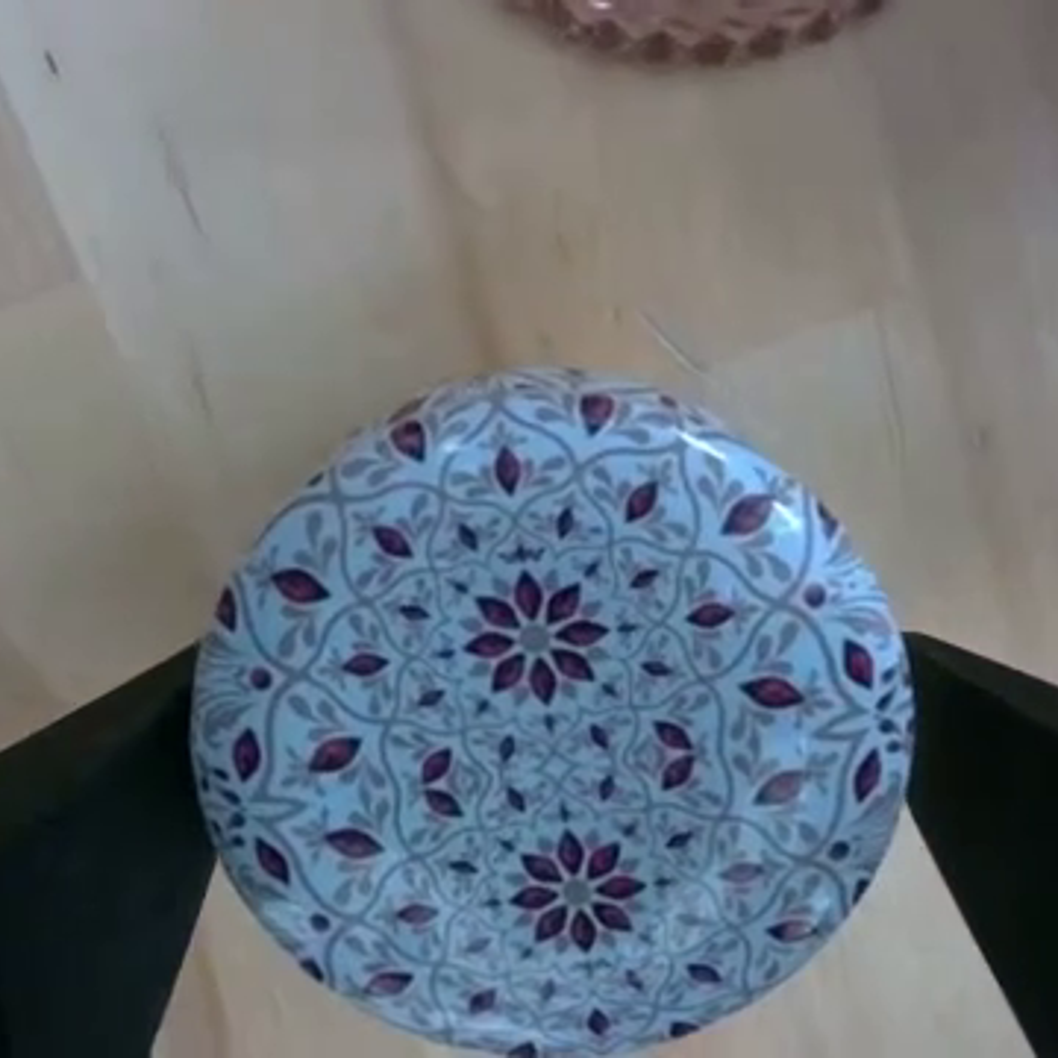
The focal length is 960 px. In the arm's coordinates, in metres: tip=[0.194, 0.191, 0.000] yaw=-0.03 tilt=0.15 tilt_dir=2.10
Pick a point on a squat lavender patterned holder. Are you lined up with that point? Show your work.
Squat lavender patterned holder: pixel (553, 689)
Going straight down, the gripper lands at: (584, 686)
Offset right in the image ~ -0.003 m
Offset up in the image ~ 0.009 m
Image right, in the arm's axes = (cos(yaw), sin(yaw)) = (cos(-0.03), sin(-0.03)) = (1.000, -0.030)
Image up, in the arm's axes = (-sin(yaw), cos(yaw)) = (0.030, 1.000)
Move = offset right * image right + offset up * image up = -0.003 * (1.000, -0.030) + 0.009 * (0.030, 1.000) = (-0.003, 0.009) m
Target = tip + move = (0.194, 0.191) + (-0.003, 0.009) = (0.191, 0.200) m
Distance to move = sqrt((-0.003)**2 + 0.009**2) = 0.009 m
Lined up (within 0.02 m)? 0.009 < 0.02, so yes
